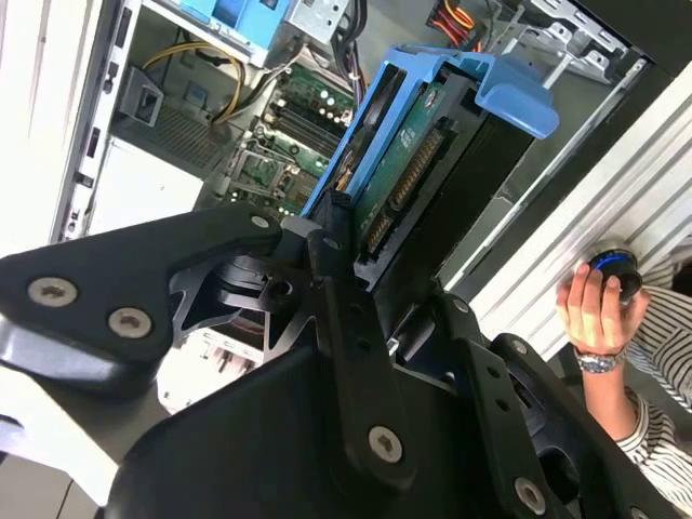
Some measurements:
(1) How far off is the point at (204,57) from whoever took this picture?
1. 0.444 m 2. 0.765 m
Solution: 1.
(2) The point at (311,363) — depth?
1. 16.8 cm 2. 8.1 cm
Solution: 2.
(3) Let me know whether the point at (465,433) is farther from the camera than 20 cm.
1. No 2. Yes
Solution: 1.
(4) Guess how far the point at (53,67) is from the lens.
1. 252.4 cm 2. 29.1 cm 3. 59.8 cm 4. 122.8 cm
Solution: 2.
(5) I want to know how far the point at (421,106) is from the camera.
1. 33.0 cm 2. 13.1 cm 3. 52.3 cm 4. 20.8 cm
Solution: 2.
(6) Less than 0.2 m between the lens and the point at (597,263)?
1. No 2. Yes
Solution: 1.
